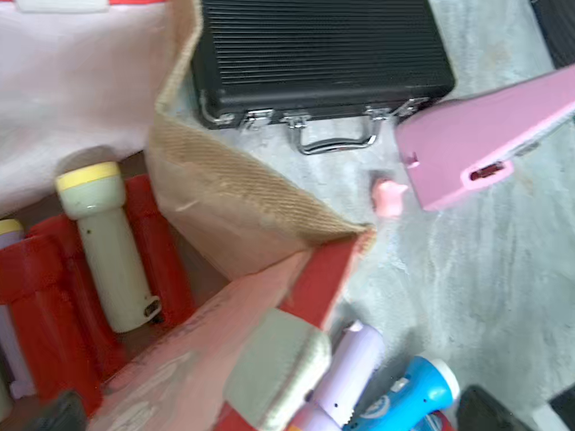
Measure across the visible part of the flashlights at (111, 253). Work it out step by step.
True size ≈ 12.1 cm
Opposite edges: (83, 167), (137, 329)
Size in pixels = √((137 − 83)² + (329 − 167)²) = 171 px
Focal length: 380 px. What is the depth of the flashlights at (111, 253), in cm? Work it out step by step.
Distance = focal length × true size ÷ size in pixels = 380 × 12.1 ÷ 171 = 26.9 cm
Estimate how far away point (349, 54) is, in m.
0.413
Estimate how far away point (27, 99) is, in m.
0.231
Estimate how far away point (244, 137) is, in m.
0.417
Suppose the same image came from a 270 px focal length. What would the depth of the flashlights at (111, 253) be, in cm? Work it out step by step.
Distance = focal length × true size ÷ size in pixels = 270 × 12.1 ÷ 171 = 19.1 cm
